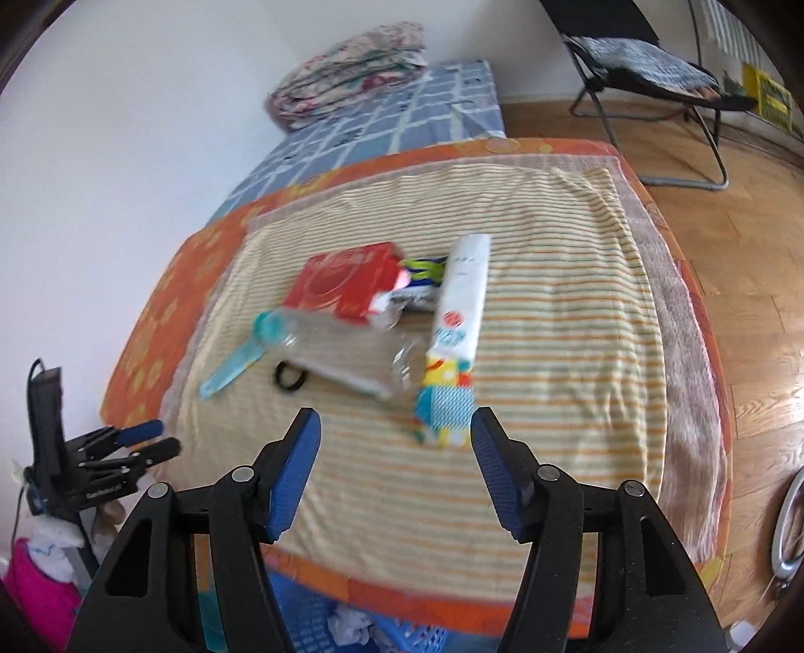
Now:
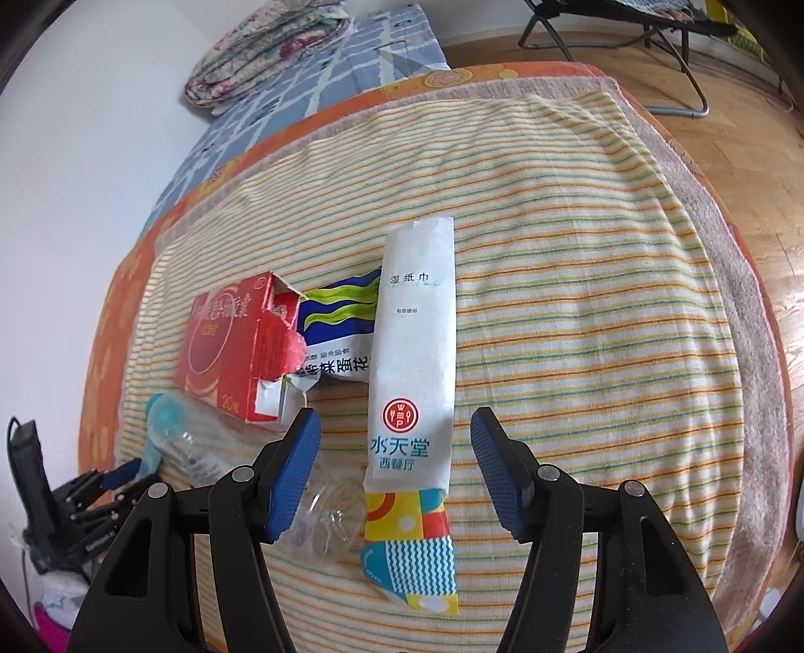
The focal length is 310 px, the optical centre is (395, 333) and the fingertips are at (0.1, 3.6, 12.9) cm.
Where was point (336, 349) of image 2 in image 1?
[418, 291]
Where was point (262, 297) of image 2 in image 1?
[384, 253]
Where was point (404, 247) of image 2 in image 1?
[462, 245]
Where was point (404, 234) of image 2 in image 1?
[464, 239]
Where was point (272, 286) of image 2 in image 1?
[391, 249]
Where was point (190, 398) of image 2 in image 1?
[304, 312]
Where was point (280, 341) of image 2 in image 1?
[394, 276]
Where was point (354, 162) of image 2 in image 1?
[432, 196]
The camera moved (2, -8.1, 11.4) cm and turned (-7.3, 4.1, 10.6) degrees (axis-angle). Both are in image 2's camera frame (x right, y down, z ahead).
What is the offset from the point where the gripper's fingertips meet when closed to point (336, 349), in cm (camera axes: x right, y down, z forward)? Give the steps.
Same point in image 1: (418, 291)
Lens distortion: small
Corrected for the turn = (418, 291) rotated by (7.3, -4.1, -10.6) degrees = (384, 249)
Shift in y = 249 − 349 = -100 px
Pixels from centre = 249 − 333 = -84 px
Depth = (focal length × move down − pixels from centre × move ahead) ÷ shift = (310 × (-8.1) − (-84) × 11.4) ÷ (-100) = (-2511 − (-957.6)) ÷ (-100) = -1553.4 ÷ (-100) = 15.5 cm
Right of the camera = (x − centre x) × depth ÷ focal length = (336 − 395) × 15.5 ÷ 310 = -3.0 cm
Down from the camera = (y − centre y) × depth ÷ focal length = (349 − 333) × 15.5 ÷ 310 = 0.8 cm
Offset = (right, down, depth) − fingertips = (-3.0, 0.8, 15.5) − (0.1, 3.6, 12.9) = (-3.1, -2.8, 2.6) cm
Between the fingers? no
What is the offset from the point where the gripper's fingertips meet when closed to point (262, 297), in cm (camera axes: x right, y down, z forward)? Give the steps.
Same point in image 1: (384, 253)
Lens distortion: small
Corrected for the turn = (384, 253) rotated by (7.3, -4.1, -10.6) degrees = (342, 214)
Shift in y = 214 − 297 = -83 px
Pixels from centre = 214 − 333 = -119 px
Depth = (focal length × move down − pixels from centre × move ahead) ÷ shift = (310 × (-8.1) − (-119) × 11.4) ÷ (-83) = (-2511 − (-1356.6)) ÷ (-83) = -1154.4 ÷ (-83) = 13.9 cm
Right of the camera ≈ -6.4 cm
Down from the camera ≈ -1.7 cm
Offset = (right, down, depth) − fingertips = (-6.4, -1.7, 13.9) − (0.1, 3.6, 12.9) = (-6.5, -5.3, 1.0) cm
Between the fingers? no
